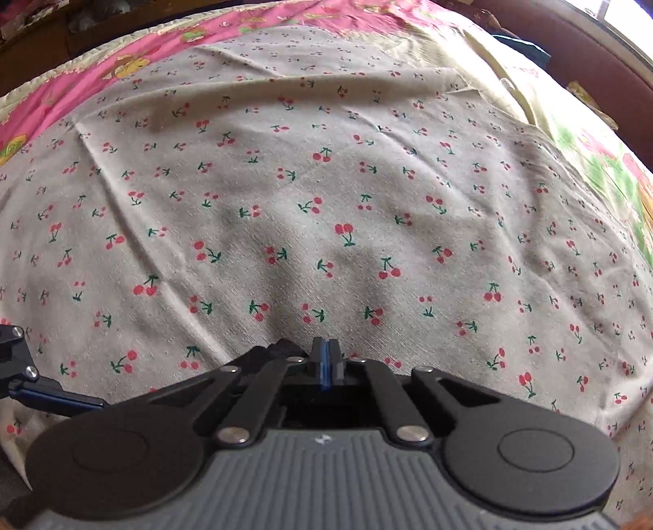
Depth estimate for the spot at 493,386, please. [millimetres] 152 mm.
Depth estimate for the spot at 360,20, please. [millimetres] 446 mm.
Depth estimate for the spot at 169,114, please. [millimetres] 217 mm.
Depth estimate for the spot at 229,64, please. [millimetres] 271 mm.
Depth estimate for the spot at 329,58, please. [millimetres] 294 mm.
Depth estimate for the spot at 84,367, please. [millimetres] 126 mm.
